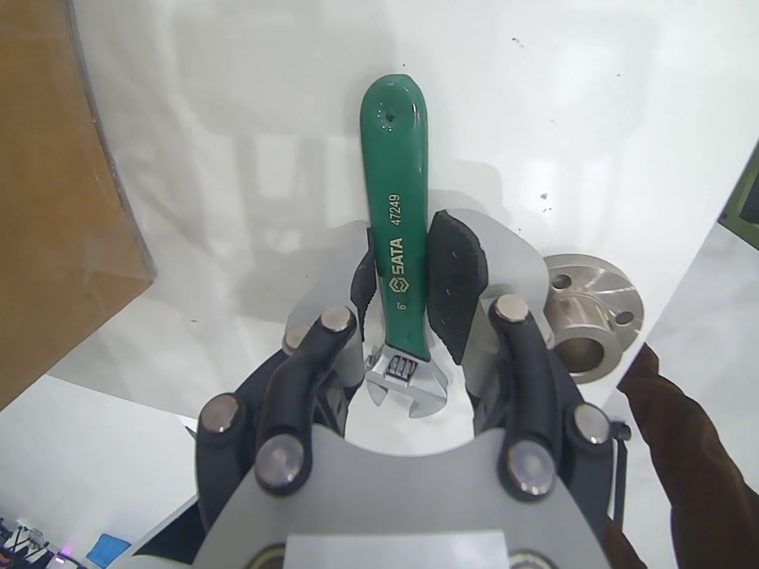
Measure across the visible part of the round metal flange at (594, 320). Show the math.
Real size ≈ 4.4 cm
Edges: (593, 257), (595, 380)
Size in pixels = √((595 - 593)² + (380 - 257)²) = 123 px
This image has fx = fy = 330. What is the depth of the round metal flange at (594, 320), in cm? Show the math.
Depth = focal length × real size / size in pixels = 330 × 4.4 / 123 = 11.8 cm
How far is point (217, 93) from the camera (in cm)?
11.1
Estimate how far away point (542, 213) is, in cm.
11.4
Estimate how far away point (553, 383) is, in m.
0.073
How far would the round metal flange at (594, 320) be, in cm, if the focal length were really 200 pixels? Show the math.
Depth = focal length × real size / size in pixels = 200 × 4.4 / 123 = 7.2 cm
